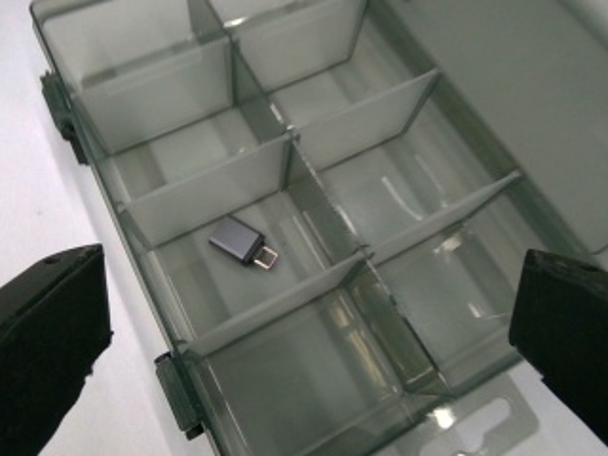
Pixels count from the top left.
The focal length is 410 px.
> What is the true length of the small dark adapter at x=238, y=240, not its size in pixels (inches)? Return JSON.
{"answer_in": 1.1}
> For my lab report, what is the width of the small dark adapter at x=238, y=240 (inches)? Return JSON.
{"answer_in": 0.5}
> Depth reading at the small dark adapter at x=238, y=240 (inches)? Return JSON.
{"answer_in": 6.5}
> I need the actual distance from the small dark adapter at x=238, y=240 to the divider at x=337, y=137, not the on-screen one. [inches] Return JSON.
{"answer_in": 2.2}
